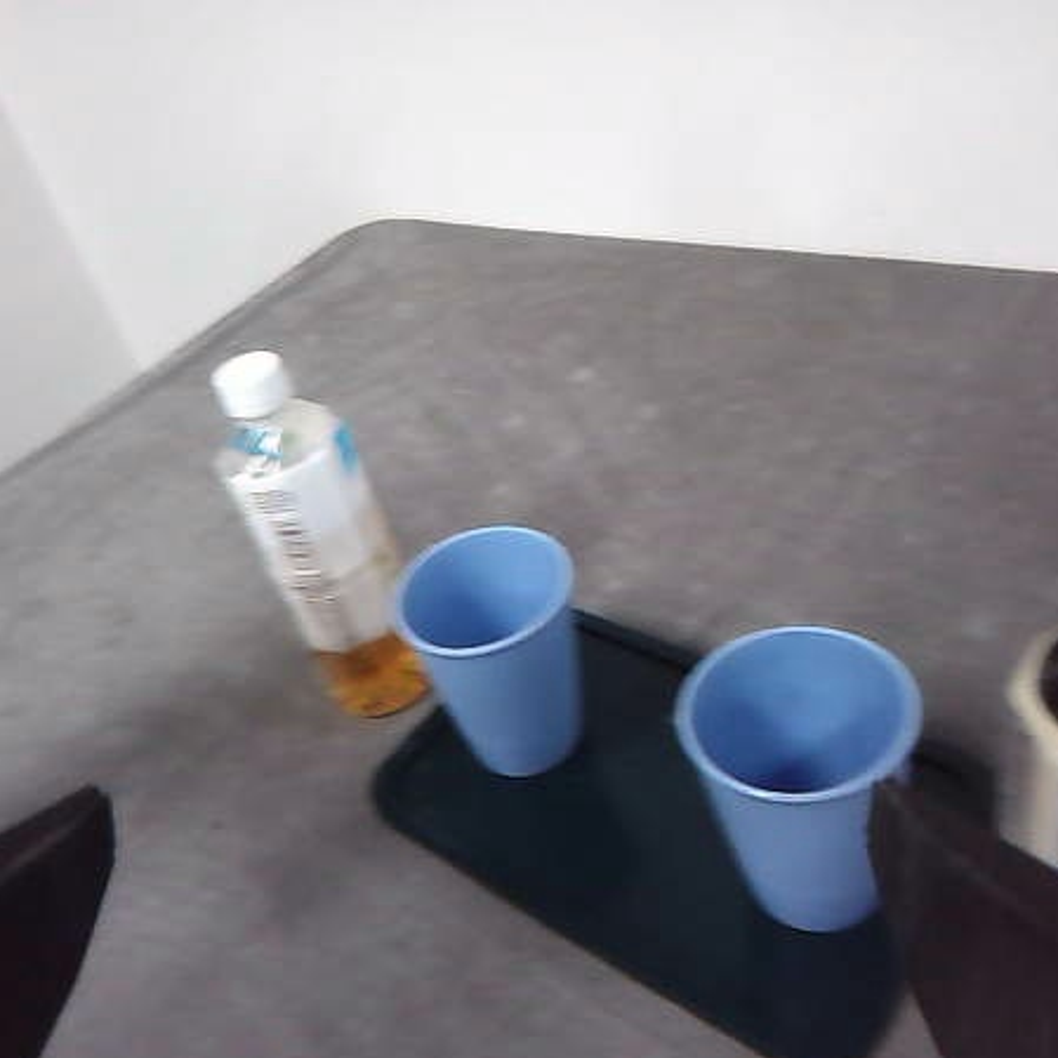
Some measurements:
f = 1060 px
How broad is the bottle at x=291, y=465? 61 millimeters
